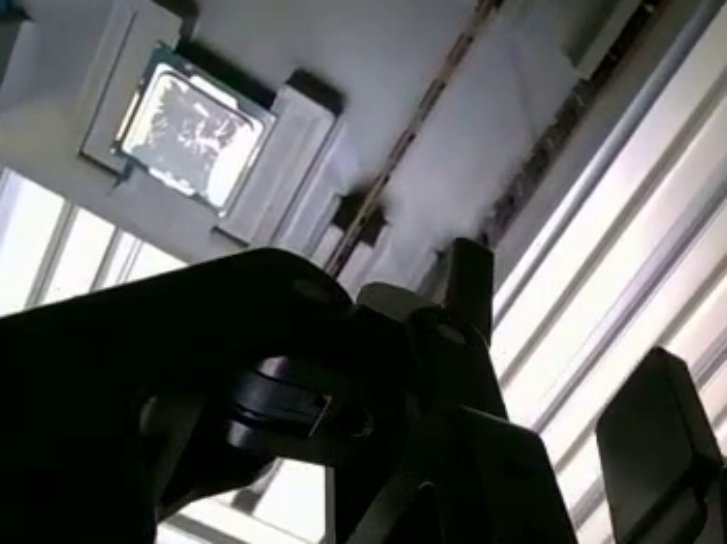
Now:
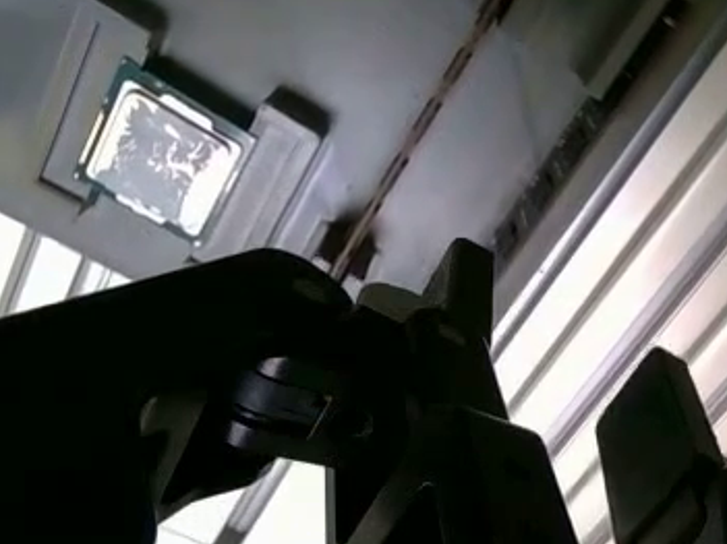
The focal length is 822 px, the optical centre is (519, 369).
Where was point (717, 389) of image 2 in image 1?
[702, 357]
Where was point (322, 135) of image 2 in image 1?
[336, 114]
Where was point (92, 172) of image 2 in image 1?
[127, 148]
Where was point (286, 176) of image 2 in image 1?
[304, 152]
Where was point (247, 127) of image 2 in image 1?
[268, 106]
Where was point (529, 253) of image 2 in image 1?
[525, 220]
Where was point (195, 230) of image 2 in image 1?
[220, 201]
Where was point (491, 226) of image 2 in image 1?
[490, 200]
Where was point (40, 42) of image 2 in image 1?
[82, 28]
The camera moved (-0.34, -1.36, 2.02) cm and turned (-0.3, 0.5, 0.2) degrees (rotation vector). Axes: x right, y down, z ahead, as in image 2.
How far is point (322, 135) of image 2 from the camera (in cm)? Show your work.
Same point in image 1: (336, 114)
Lens distortion: small
Corrected for the turn = (336, 114) rotated by (0.3, -0.5, -0.2) degrees = (327, 109)
Parallax in y = 109 − 135 = -26 px
Pixels from centre = 109 − 369 = -260 px
Depth = (focal length × move down − pixels from centre × move ahead) / parallax = (822 × (-1.36) − (-260) × 2.02) / (-26) = (-1117.92 − (-525.2)) / (-26) = -592.72 / (-26) = 22.8 cm
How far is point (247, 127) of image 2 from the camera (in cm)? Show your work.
Same point in image 1: (268, 106)
Lens distortion: small
Corrected for the turn = (268, 106) rotated by (0.3, -0.5, -0.2) degrees = (259, 101)
Parallax in y = 101 − 127 = -26 px
Pixels from centre = 101 − 369 = -268 px
Depth = (focal length × move down − pixels from centre × move ahead) / parallax = (822 × (-1.36) − (-268) × 2.02) / (-26) = (-1117.92 − (-541.36)) / (-26) = -576.56 / (-26) = 22.2 cm
